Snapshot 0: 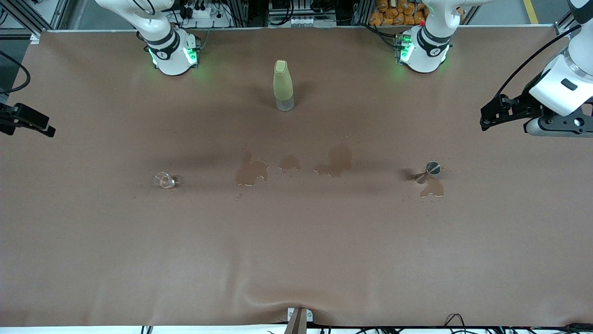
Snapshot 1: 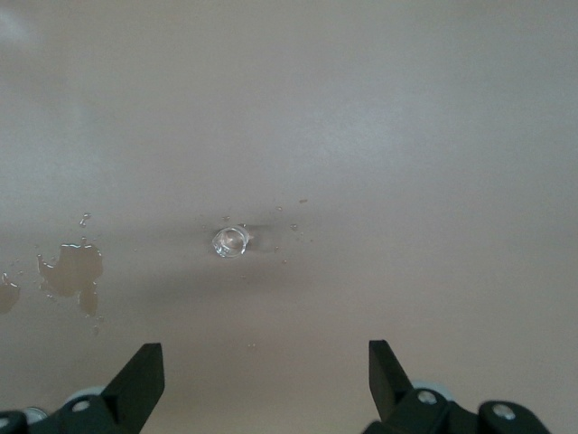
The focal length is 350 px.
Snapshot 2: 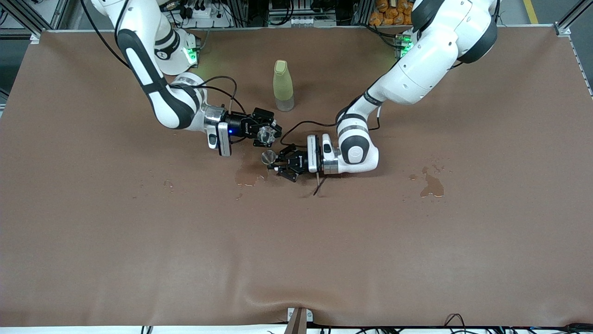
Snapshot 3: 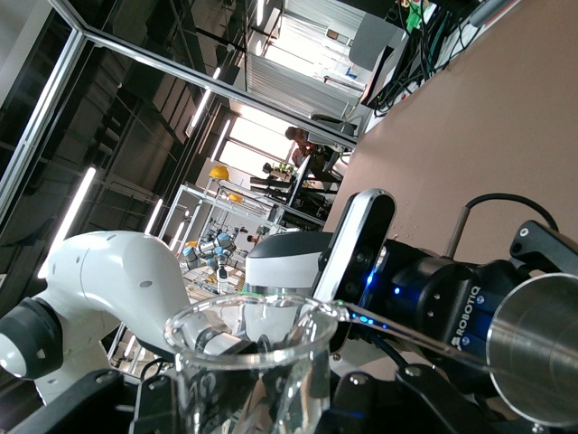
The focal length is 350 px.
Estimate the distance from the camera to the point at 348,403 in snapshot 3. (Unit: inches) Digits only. 4.1
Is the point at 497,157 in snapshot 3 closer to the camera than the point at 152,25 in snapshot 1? Yes
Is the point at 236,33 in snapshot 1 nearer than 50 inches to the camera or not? Yes
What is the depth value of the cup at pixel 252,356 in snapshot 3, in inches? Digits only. 4.1
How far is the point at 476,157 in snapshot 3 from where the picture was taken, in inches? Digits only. 20.2
